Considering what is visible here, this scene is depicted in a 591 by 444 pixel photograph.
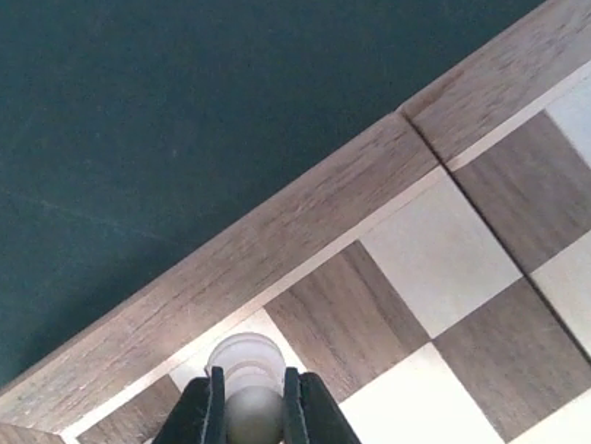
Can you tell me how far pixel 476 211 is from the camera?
0.473ft

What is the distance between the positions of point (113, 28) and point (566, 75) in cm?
12.6

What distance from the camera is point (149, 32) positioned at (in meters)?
0.168

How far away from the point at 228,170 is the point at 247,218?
29 millimetres

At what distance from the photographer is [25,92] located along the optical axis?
0.548ft

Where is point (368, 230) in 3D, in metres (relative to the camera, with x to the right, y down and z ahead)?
(0.018, 0.002, 0.143)

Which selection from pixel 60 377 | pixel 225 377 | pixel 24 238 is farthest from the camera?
pixel 24 238

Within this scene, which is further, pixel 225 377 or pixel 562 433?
pixel 562 433

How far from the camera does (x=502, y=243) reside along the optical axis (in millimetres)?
144

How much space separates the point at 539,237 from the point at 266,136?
77mm

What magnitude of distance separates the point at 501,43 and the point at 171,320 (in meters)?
0.107

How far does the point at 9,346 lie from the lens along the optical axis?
0.165m

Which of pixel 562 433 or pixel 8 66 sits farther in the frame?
pixel 8 66

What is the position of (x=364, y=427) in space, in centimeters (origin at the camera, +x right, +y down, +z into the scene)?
(1.6, 5.0, 14.2)

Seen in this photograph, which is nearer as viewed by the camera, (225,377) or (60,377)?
(225,377)

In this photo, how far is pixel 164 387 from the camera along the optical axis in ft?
0.464

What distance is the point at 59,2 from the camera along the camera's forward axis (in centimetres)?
16.8

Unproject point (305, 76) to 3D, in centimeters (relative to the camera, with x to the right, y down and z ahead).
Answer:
(0.3, -4.3, 16.9)

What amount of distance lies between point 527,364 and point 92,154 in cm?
13.1

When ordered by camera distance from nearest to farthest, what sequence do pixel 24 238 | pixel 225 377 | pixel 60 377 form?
pixel 225 377
pixel 60 377
pixel 24 238

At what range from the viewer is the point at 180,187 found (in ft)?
0.549

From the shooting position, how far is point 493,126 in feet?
0.475

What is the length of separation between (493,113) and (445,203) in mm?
25
